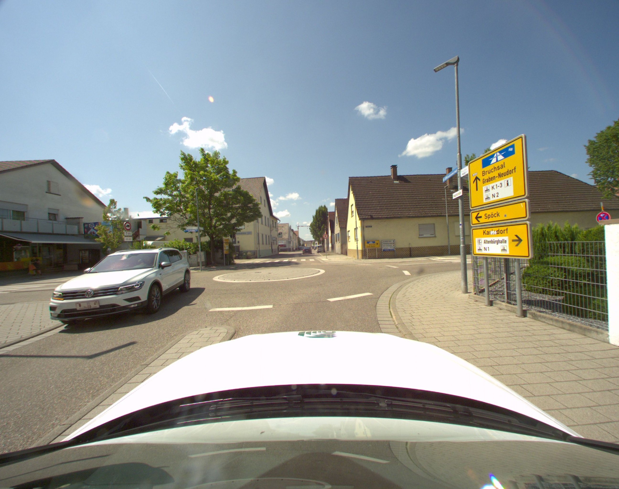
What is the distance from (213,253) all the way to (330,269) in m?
13.2

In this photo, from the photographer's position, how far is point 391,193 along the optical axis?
79.3 ft

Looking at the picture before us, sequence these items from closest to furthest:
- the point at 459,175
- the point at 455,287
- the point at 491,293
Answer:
the point at 491,293 < the point at 459,175 < the point at 455,287

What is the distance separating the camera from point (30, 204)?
19887 millimetres

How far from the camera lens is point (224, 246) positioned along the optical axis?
21558 millimetres

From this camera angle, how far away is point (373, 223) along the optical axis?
22.2m

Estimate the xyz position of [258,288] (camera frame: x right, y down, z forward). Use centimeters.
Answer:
(-206, 164, 854)

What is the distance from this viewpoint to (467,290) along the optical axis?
21.3ft

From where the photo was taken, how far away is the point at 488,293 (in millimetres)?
5897

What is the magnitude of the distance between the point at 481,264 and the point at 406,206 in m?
18.0

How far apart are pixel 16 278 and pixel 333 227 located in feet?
138

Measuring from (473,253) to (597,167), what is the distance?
27.8 metres

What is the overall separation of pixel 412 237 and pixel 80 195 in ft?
113

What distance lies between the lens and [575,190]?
2445 centimetres

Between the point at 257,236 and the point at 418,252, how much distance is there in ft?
76.7

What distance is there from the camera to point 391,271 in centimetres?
1207

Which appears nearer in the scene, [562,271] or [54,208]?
[562,271]

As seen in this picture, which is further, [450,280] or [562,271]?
[450,280]

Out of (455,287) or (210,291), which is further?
(210,291)

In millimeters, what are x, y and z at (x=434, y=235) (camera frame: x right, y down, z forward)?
(11636, -707, 22436)

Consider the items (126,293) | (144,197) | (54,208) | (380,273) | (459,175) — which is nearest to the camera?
(126,293)

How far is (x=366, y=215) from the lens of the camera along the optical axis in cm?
2211

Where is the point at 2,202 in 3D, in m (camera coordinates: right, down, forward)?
(-24.32, -3.10, 18.08)
